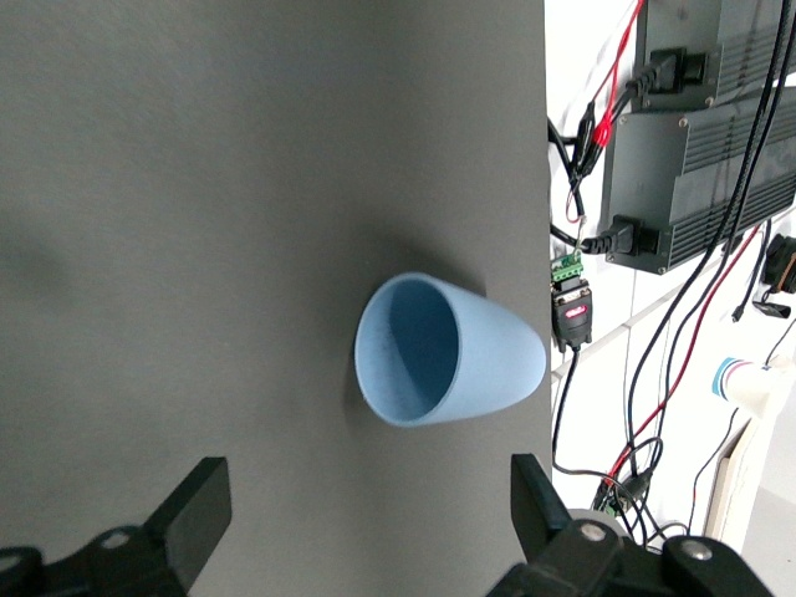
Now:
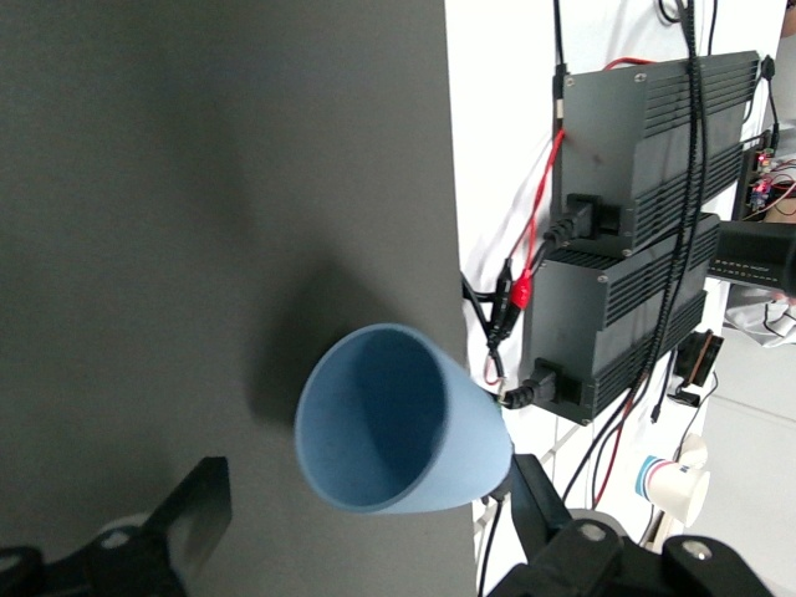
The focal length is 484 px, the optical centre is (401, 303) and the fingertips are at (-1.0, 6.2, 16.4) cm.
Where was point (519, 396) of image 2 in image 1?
[597, 242]
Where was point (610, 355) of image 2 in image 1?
[688, 206]
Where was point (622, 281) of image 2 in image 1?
[703, 129]
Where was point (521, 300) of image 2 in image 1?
[602, 140]
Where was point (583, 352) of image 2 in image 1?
[662, 202]
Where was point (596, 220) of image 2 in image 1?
[679, 73]
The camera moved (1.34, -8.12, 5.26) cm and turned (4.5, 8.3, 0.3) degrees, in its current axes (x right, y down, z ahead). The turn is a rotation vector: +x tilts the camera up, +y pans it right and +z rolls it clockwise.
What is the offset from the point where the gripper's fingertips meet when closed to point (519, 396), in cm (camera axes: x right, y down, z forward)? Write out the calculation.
In image 1: (597, 242)
Lens distortion: small
With the camera's turn undone = (597, 242) rotated by (-4.5, -8.3, -0.3) degrees = (518, 281)
Parallax in y = 281 - 396 = -115 px
Pixels from centre = 281 - 303 = -22 px
Depth = (focal length * move down - pixels from centre * move ahead) / parallax = (484 * (-8.12) - (-22) * 5.26) / (-115) = (-3930.08 - (-115.72)) / (-115) = -3814.36 / (-115) = 33.2 cm
Right of the camera = (x - centre x) * depth / focal length = (519 - 401) * 33.2 / 484 = 8.1 cm
Down from the camera = (y - centre y) * depth / focal length = (396 - 303) * 33.2 / 484 = 6.4 cm
From the fingertips = (right, down, depth) - fingertips = (8.1, 6.4, 33.2) - (-1.0, 6.2, 16.4) = (9.1, 0.2, 16.8) cm
Between the fingers? no
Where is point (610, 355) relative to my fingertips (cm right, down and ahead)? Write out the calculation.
In image 1: (688, 206)
Lens distortion: small
With the camera's turn undone = (688, 206) rotated by (-4.5, -8.3, -0.3) degrees = (597, 249)
Parallax in y = 249 - 355 = -106 px
Pixels from centre = 249 - 303 = -54 px
Depth = (focal length * move down - pixels from centre * move ahead) / parallax = (484 * (-8.12) - (-54) * 5.26) / (-106) = (-3930.08 - (-284.04)) / (-106) = -3646.04 / (-106) = 34.4 cm
Right of the camera = (x - centre x) * depth / focal length = (610 - 401) * 34.4 / 484 = 14.9 cm
Down from the camera = (y - centre y) * depth / focal length = (355 - 303) * 34.4 / 484 = 3.7 cm
From the fingertips = (right, down, depth) - fingertips = (14.9, 3.7, 34.4) - (-1.0, 6.2, 16.4) = (15.9, -2.5, 18.0) cm
Between the fingers? no
